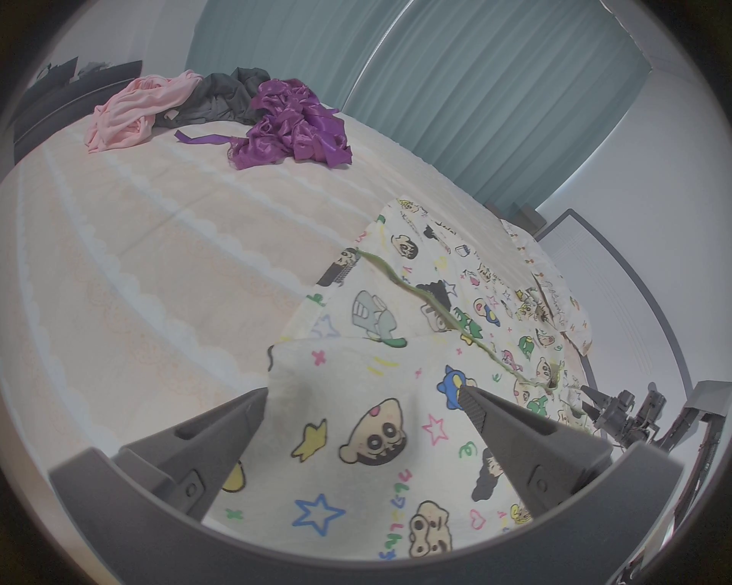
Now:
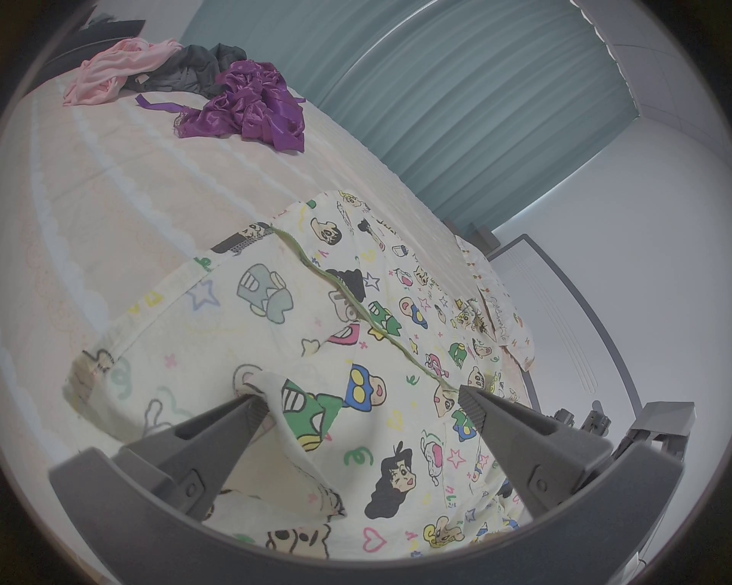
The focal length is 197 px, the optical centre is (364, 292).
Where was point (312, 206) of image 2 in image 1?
[383, 221]
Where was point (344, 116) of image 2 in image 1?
[367, 115]
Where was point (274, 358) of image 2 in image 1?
[396, 376]
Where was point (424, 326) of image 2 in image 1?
[497, 324]
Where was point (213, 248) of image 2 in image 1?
[318, 282]
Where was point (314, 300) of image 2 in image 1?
[412, 316]
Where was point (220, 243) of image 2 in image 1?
[323, 277]
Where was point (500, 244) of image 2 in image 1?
[546, 222]
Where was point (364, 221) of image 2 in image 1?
[427, 227]
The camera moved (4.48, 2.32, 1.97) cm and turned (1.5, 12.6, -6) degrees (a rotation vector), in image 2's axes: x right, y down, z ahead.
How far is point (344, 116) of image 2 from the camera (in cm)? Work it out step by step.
In image 1: (367, 115)
Lens distortion: too large to triangulate
Depth by eye: about 104.3 cm
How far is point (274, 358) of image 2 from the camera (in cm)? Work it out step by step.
In image 1: (396, 376)
Lens distortion: too large to triangulate
Depth by eye: about 11.8 cm
